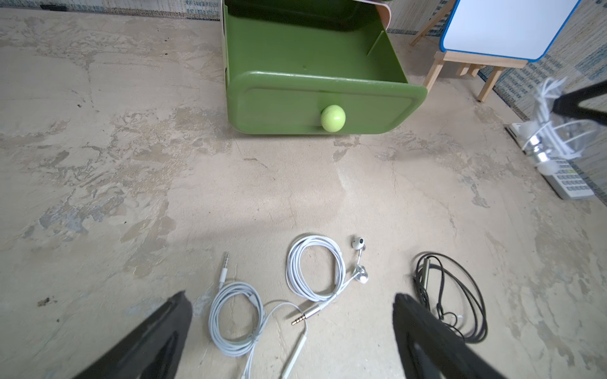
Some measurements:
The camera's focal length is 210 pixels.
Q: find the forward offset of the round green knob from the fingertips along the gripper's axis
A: About 6 inches.
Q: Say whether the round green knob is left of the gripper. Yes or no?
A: No.
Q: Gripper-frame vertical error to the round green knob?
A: 2 inches up.
